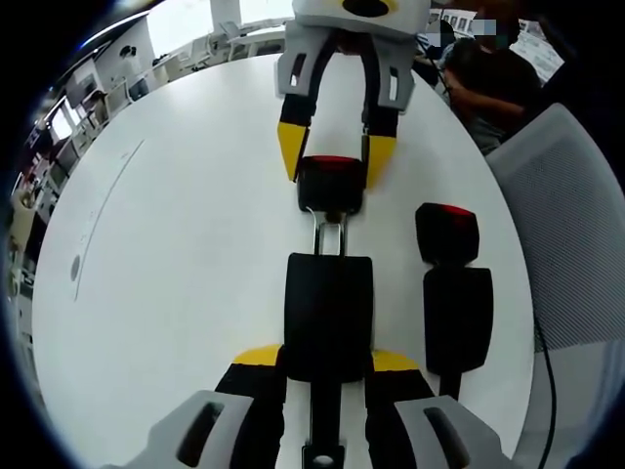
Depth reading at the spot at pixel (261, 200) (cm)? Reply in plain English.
The spot at pixel (261, 200) sits about 16.9 cm away.
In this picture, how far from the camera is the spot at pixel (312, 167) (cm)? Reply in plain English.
Roughly 15.2 cm from the viewpoint.
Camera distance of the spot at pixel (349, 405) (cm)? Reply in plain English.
Close to 11.0 cm.
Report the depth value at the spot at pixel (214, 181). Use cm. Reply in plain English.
Somewhere near 17.9 cm.
